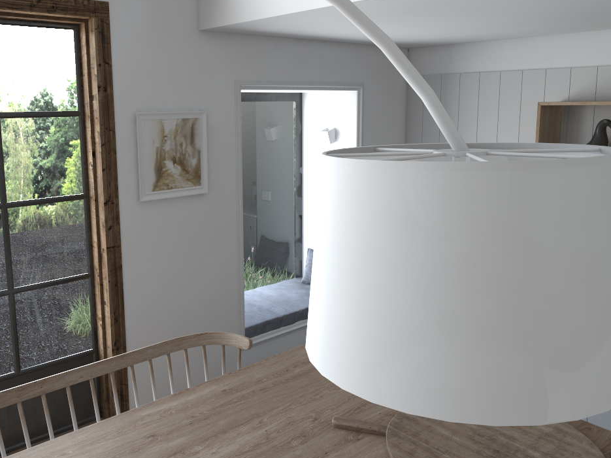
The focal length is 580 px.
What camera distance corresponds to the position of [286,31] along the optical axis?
3.22 m

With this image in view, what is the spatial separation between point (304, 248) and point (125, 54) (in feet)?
7.72

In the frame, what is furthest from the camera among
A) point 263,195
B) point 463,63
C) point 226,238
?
point 263,195

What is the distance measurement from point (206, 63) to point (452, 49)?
190cm

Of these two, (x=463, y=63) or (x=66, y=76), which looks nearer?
(x=66, y=76)

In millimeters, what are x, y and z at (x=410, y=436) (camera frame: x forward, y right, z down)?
(1768, 312, 612)

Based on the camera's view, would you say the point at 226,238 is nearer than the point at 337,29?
No

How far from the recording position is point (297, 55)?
365 centimetres

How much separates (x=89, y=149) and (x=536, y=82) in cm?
278

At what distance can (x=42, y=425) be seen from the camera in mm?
3039

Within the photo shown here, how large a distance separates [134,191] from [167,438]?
5.19 feet

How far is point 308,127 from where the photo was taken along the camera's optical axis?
452 cm

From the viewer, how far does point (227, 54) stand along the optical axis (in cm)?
328

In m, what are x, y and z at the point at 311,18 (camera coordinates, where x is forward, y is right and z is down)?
(2.76, 0.03, -1.02)

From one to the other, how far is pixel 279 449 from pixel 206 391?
0.43 metres

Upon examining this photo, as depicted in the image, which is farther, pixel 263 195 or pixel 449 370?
pixel 263 195

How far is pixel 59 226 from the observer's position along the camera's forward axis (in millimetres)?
2921

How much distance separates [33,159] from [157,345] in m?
1.21

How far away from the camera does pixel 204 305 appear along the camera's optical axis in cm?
346

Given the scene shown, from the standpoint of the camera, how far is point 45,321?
9.69ft

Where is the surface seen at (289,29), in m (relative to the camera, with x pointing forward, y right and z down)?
(3.14, -0.09, -1.11)

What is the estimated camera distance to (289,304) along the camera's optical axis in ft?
13.6

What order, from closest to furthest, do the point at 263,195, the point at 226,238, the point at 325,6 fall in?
the point at 325,6, the point at 226,238, the point at 263,195
